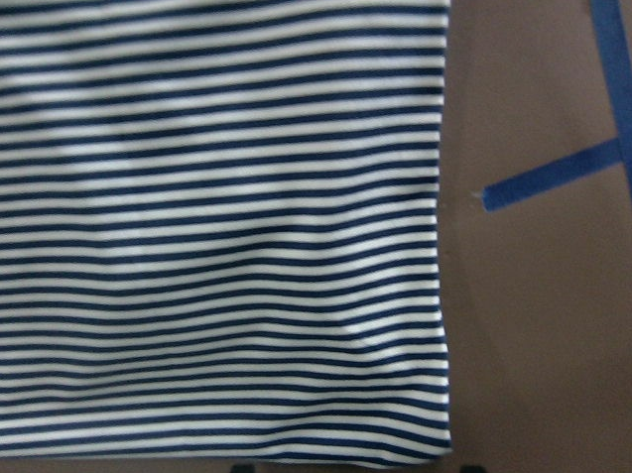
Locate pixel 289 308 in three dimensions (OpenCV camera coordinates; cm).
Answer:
(-1.1, 3.0, 18.8)

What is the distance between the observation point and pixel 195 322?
0.631 ft

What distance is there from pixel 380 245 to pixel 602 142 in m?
0.092

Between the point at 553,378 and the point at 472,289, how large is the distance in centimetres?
5.4

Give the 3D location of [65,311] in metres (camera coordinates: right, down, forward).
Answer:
(-0.104, 0.031, 0.191)

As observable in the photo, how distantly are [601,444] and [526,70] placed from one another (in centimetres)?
16.3

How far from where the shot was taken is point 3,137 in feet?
0.557

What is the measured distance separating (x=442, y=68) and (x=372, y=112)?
2.9 cm

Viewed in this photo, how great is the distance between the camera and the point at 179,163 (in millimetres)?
172

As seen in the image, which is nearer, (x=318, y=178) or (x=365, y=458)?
(x=318, y=178)

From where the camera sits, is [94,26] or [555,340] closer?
[94,26]

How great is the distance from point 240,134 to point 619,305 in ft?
0.547

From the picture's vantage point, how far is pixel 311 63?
16.3cm

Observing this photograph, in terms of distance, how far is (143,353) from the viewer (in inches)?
7.76

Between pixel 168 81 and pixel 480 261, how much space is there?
136mm

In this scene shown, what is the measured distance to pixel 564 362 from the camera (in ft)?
0.627

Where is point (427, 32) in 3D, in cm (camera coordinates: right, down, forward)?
(3.9, -7.2, 16.1)

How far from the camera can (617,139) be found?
172 millimetres

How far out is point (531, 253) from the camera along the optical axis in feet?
0.595

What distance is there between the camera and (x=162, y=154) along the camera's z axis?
17.2cm
